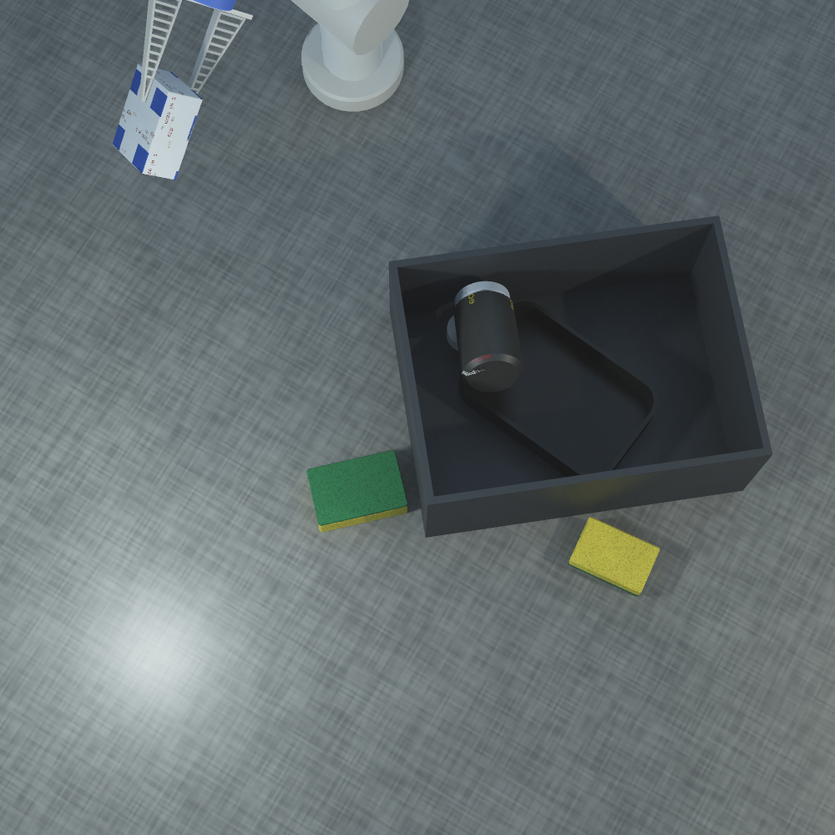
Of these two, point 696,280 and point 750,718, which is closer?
point 750,718

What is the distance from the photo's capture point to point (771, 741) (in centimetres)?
191.5

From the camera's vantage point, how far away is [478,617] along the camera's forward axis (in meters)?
1.955

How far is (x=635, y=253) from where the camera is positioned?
1.978 m

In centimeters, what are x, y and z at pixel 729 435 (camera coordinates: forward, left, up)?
(199.5, -38.7, -2.2)

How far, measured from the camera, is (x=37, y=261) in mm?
2084

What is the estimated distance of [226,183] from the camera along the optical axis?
6.948ft

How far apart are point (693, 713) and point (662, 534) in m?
0.220

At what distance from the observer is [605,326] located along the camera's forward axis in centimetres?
206.1

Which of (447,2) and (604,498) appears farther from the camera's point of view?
(447,2)

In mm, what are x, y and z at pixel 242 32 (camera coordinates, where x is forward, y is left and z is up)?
(2182, 237, 522)

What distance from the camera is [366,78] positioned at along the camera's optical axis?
6.972ft

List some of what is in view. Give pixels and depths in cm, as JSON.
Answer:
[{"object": "box", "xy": [157, 124], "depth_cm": 176.9}]

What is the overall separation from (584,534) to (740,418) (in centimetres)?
23.4

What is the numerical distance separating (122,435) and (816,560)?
0.875 m

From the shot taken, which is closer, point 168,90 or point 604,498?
point 168,90

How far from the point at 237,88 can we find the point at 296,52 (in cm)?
9.6

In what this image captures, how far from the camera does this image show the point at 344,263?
208.6cm
